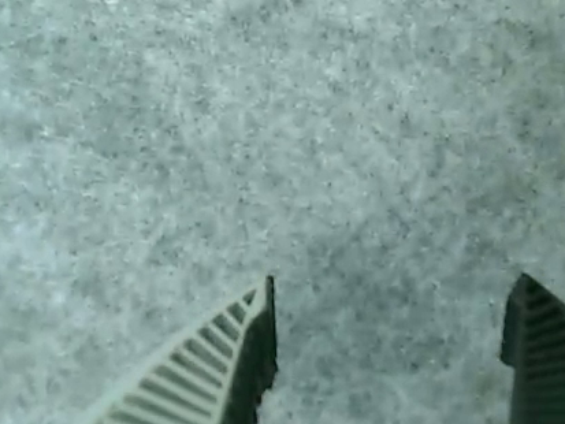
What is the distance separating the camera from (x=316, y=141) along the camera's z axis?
0.485 ft

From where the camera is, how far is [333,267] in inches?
5.87

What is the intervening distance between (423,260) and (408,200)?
0.015 m

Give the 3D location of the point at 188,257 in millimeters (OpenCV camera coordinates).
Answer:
(-22, 11, 148)

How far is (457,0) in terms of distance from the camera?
0.487 ft

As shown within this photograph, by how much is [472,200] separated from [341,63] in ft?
0.153

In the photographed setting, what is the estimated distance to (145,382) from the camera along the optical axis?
0.319 feet

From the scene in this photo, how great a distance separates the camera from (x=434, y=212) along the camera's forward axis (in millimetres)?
150

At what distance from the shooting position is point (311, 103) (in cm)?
14.7

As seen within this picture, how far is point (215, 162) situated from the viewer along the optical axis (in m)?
0.147

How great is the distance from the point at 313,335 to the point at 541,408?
0.228 feet

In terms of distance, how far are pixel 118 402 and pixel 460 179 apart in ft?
0.311

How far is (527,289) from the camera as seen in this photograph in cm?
11.6

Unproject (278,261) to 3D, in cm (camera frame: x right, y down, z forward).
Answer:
(-0.1, 1.2, 14.9)

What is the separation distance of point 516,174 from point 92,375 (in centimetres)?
11.2

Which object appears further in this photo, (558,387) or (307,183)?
(307,183)

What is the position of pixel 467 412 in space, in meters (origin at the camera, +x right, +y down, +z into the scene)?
(0.046, 0.050, 0.152)

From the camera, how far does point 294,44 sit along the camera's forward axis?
147 mm

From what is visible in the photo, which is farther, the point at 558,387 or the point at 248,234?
the point at 248,234

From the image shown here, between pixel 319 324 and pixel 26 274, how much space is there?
68 millimetres
